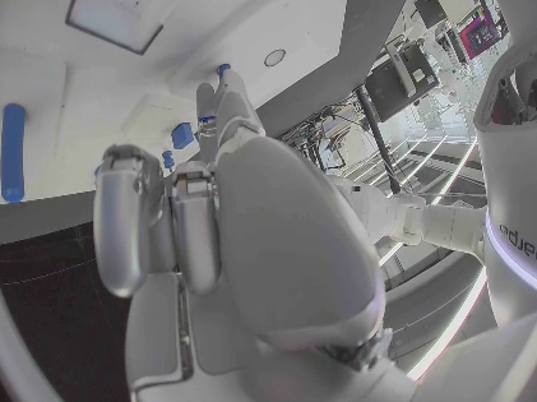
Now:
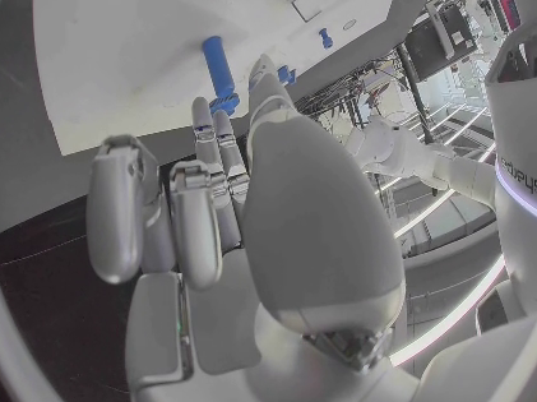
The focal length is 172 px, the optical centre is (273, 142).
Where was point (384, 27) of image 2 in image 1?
[337, 64]
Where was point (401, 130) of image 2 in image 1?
[362, 190]
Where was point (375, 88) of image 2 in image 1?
[336, 133]
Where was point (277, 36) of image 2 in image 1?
[141, 84]
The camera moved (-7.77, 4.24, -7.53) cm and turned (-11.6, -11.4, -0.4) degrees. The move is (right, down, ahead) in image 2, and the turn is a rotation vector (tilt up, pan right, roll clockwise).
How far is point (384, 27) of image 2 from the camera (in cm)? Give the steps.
Same point in image 1: (337, 64)
Lens distortion: too large to triangulate
Depth by eye ≈ 30.6 cm
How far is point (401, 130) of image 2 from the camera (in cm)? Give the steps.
Same point in image 1: (362, 190)
Lens distortion: too large to triangulate
Depth by eye ≈ 35.2 cm
